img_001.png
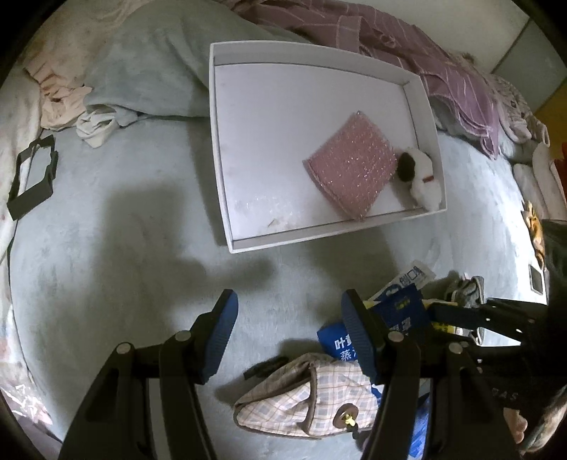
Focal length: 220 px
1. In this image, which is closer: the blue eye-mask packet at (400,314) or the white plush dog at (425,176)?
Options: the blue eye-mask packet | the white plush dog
the blue eye-mask packet
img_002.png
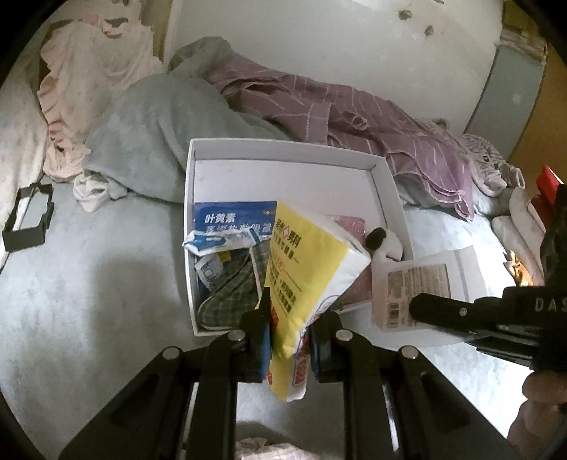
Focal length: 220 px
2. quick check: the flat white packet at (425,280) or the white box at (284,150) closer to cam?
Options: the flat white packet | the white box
the flat white packet
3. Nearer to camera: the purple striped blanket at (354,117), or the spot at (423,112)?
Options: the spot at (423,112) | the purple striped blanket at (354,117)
the purple striped blanket at (354,117)
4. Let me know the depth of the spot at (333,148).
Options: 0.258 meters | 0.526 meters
0.258 meters
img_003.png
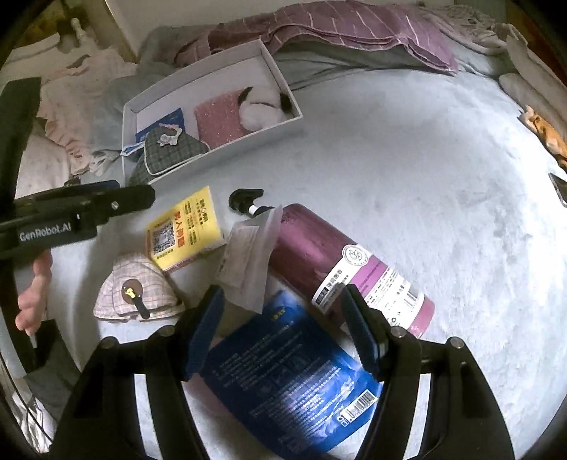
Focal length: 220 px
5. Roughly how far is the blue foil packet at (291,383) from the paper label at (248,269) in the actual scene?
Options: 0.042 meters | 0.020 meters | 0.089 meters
0.089 meters
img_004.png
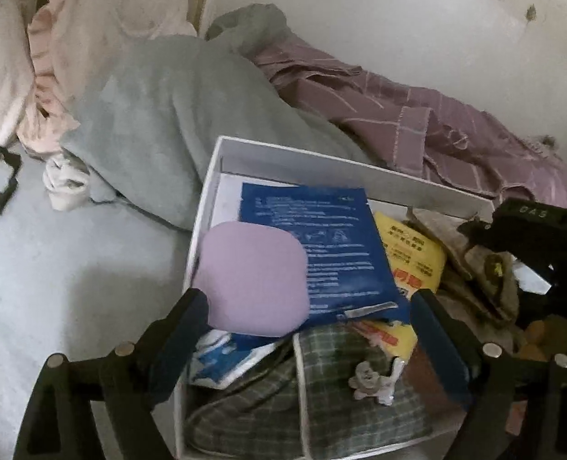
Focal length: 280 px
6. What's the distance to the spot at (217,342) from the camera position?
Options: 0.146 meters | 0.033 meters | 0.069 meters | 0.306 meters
0.146 meters
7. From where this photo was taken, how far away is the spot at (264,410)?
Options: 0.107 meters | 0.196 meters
0.107 meters
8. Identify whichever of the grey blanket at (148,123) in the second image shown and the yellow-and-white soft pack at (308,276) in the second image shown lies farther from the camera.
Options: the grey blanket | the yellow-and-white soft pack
the grey blanket
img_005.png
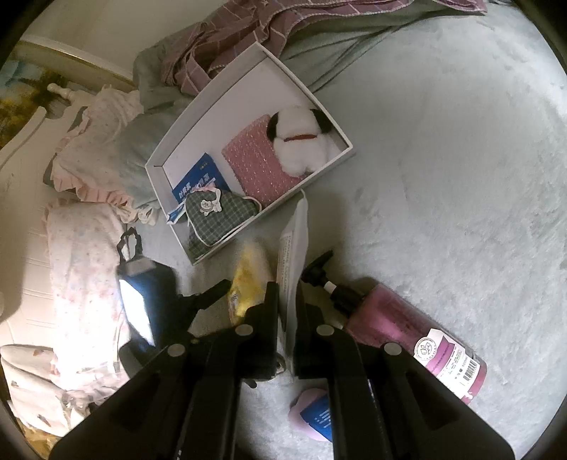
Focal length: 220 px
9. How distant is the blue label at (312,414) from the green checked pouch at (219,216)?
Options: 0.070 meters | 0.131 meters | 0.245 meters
0.245 meters
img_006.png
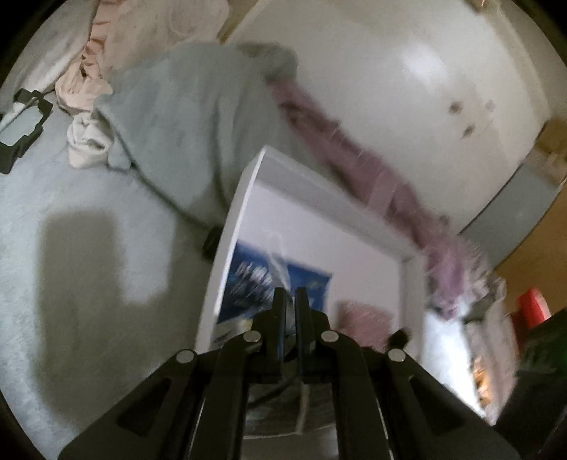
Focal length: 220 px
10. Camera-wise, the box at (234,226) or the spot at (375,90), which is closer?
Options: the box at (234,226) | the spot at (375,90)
the box at (234,226)
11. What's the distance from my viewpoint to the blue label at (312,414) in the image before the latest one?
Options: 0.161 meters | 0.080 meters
0.161 meters
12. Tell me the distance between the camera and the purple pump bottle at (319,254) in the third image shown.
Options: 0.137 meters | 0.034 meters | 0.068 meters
0.137 meters
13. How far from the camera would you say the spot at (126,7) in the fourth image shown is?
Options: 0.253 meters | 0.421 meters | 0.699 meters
0.421 meters
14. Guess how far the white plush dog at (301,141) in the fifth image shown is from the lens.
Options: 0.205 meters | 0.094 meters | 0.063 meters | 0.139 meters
0.205 meters
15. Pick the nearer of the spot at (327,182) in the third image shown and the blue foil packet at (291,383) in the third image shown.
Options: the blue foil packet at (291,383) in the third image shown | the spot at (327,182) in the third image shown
the blue foil packet at (291,383) in the third image shown
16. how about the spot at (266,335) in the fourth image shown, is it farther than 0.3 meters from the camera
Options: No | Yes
No
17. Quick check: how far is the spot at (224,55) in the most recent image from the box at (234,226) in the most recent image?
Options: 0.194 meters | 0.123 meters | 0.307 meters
0.194 meters
